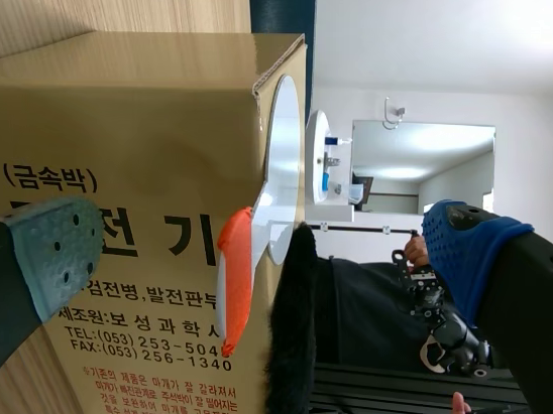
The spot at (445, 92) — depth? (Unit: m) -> The camera is 2.533 meters from the spot at (445, 92).
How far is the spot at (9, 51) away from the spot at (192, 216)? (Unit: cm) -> My estimate is 10.3 centimeters.
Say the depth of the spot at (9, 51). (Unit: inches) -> Approximately 6.2 inches.
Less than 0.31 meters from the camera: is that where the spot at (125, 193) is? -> Yes.
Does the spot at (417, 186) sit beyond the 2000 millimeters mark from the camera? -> Yes.
